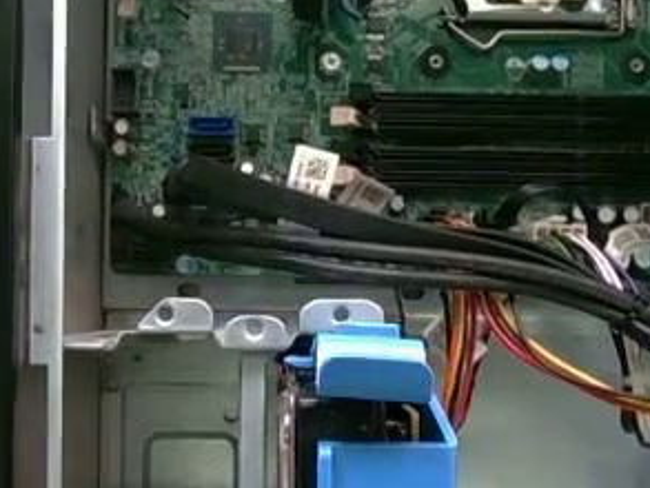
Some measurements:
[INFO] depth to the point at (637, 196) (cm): 32.4
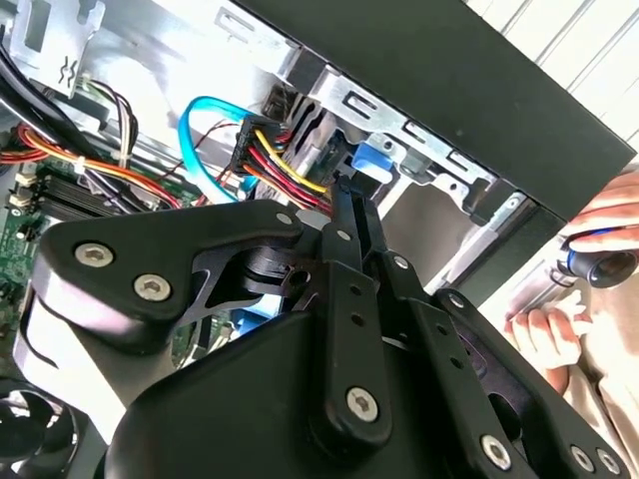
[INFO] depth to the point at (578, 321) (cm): 40.5
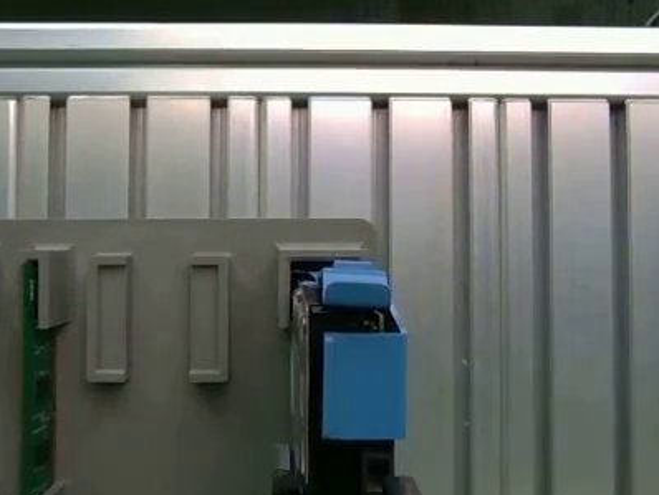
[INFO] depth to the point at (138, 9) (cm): 111.9
